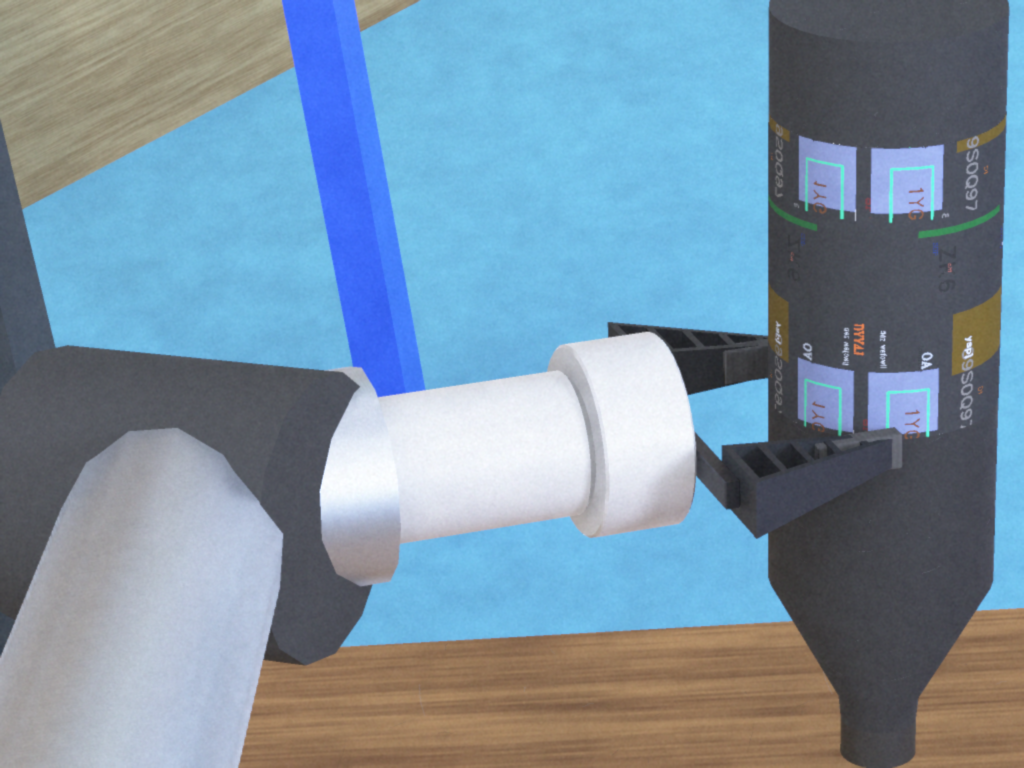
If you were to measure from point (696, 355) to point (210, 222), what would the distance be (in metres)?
2.40

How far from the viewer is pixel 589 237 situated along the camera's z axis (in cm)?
369.0

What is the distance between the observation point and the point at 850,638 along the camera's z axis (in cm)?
144.5

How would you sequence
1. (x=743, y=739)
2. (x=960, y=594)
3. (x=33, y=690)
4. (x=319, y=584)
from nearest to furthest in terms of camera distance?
(x=33, y=690)
(x=319, y=584)
(x=960, y=594)
(x=743, y=739)

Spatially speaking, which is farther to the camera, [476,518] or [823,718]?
[823,718]

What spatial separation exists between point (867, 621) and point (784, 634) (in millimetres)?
243

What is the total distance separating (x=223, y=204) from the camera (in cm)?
385.8

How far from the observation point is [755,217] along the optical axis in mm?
3677

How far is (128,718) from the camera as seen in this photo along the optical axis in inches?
42.60

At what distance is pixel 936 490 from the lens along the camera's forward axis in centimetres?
141.6

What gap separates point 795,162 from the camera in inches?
54.33

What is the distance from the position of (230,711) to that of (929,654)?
39.3cm

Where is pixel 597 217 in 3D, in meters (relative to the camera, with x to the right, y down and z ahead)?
(0.084, -0.164, 3.722)

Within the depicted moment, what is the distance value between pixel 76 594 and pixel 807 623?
37.7cm

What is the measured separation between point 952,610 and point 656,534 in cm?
179.3

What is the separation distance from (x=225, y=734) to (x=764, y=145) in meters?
2.71

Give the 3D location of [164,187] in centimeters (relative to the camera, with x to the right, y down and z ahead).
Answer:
(-36.0, -20.4, 390.9)

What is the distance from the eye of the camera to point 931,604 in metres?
1.43

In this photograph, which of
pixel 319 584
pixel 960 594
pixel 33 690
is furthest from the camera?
pixel 960 594

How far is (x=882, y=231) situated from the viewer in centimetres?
137.1

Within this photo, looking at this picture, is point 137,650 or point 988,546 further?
point 988,546

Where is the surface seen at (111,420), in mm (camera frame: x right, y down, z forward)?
(-142, 13, 1334)

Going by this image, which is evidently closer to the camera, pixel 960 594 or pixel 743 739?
pixel 960 594
